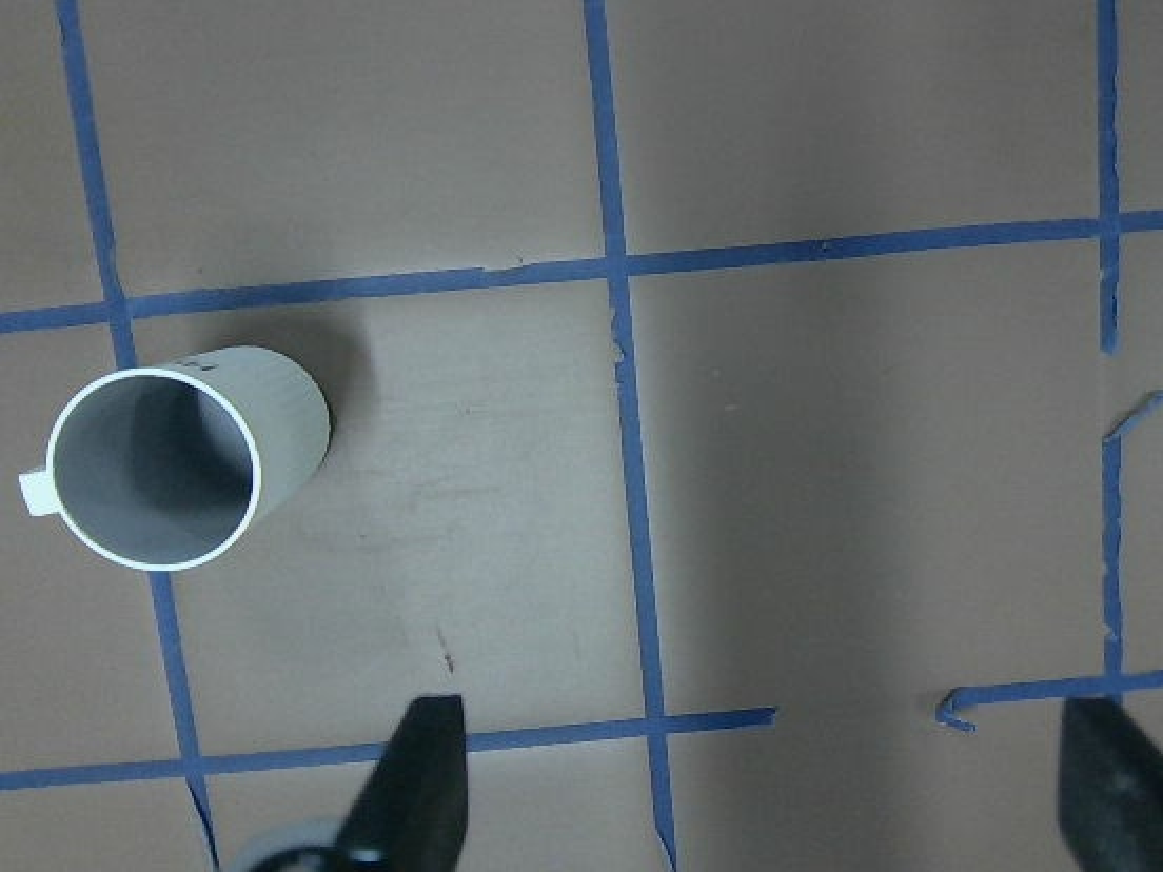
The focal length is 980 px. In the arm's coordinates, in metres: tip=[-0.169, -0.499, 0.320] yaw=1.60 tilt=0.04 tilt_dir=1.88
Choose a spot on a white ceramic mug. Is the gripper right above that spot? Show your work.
White ceramic mug: at (171, 456)
Going straight down, the gripper lands at: (688, 420)
Gap right in the picture ≈ -0.243 m
Gap up in the picture ≈ -0.009 m
Picture right, in the arm's axes = (cos(yaw), sin(yaw)) = (cos(1.60), sin(1.60)) = (-0.029, 1.000)
Picture up, in the arm's axes = (-sin(yaw), cos(yaw)) = (-1.000, -0.029)
Move = gap right × picture right + gap up × picture up = -0.243 × (-0.029, 1.000) + (-0.009) × (-1.000, -0.029) = (0.016, -0.243) m
Target = tip + move = (-0.169, -0.499) + (0.016, -0.243) = (-0.153, -0.742) m
Distance to move = √(0.016² + (-0.243)²) = 0.244 m
Lined up (within 0.02 m)? 0.244 ≥ 0.02, so no
